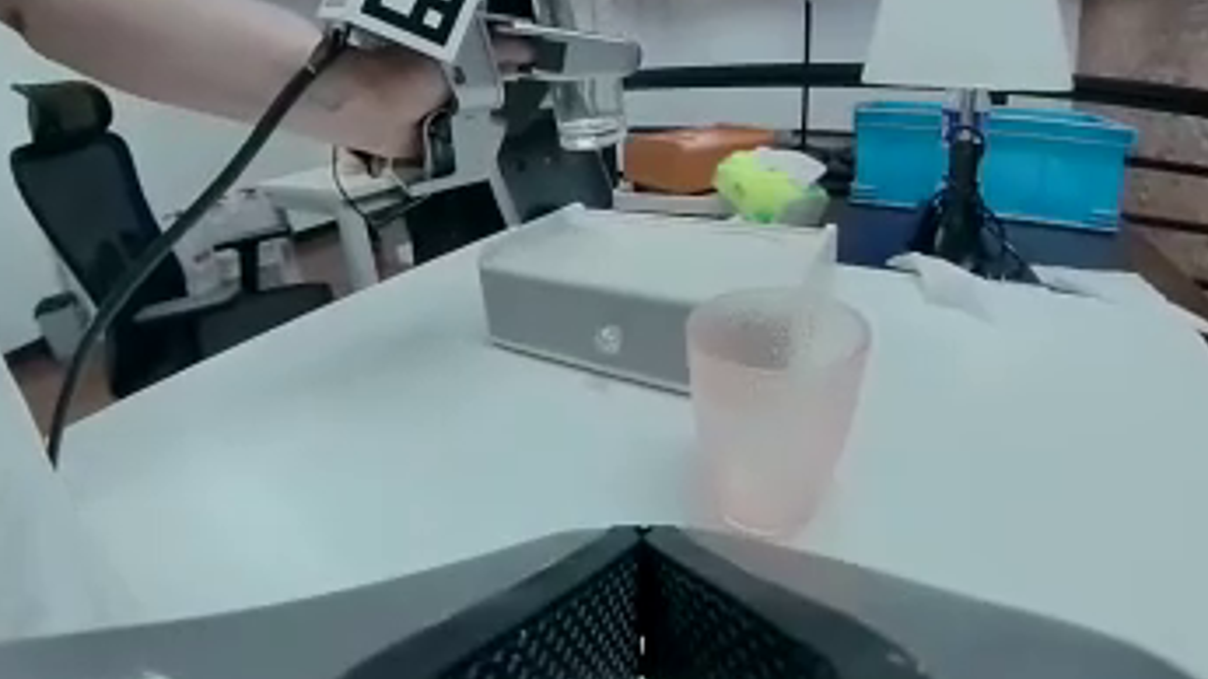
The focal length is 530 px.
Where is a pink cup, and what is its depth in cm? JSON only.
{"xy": [793, 348], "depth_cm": 25.7}
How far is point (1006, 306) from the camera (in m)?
0.42
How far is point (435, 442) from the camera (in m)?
0.31
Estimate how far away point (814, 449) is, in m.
0.21
